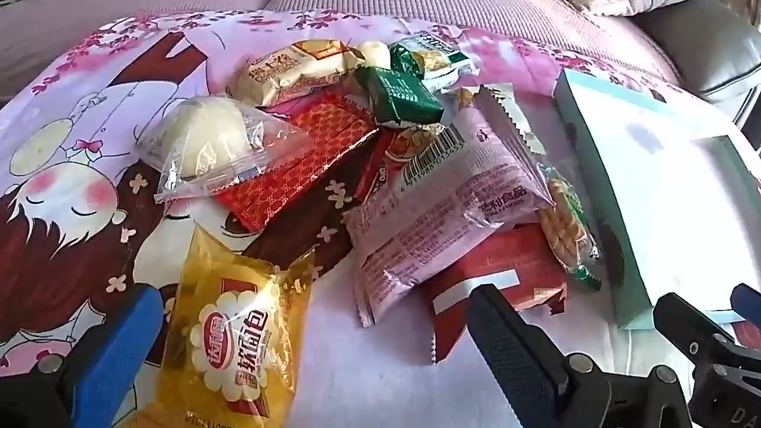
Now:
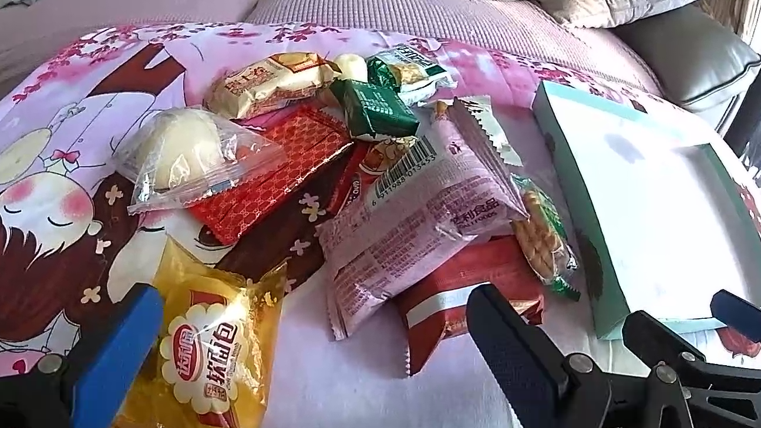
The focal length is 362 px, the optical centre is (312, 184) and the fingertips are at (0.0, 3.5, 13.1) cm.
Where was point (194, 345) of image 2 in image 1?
[225, 333]
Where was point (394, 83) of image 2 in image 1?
[417, 70]
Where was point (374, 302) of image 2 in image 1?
[402, 288]
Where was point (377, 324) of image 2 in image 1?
[404, 310]
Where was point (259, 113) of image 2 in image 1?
[283, 100]
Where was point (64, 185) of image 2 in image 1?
[87, 175]
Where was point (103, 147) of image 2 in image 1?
[126, 136]
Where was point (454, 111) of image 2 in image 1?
[481, 99]
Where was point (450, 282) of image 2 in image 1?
[476, 269]
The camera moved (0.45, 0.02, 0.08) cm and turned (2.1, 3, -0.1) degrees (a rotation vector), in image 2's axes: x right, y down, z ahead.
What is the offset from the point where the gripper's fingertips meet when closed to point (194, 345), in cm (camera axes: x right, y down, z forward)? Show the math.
Match in image 1: (225, 333)
Lens distortion: too large to triangulate
Estimated depth ≈ 11.2 cm
Right of the camera ≈ -4.1 cm
Down from the camera ≈ 5.6 cm
From the fingertips = (right, down, depth) − fingertips = (-4.1, 5.6, 11.2) − (0.0, 3.5, 13.1) = (-4.1, 2.1, -1.9) cm
Would closing now pinch that exact spot? maybe
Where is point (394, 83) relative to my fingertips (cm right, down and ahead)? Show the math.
Match in image 1: (417, 70)
Lens distortion: small
With the camera's turn undone = (417, 70) rotated by (-2.1, -3, 0.1) degrees = (396, 86)
Disparity in y = 86 − 83 = 3 px, too small to triangulate
Estimated depth ≈ 28.9 cm
Right of the camera ≈ 6.9 cm
Down from the camera ≈ -8.5 cm
From the fingertips = (right, down, depth) − fingertips = (6.9, -8.5, 28.9) − (0.0, 3.5, 13.1) = (6.9, -12.0, 15.8) cm
Would closing now pinch that exact spot? no
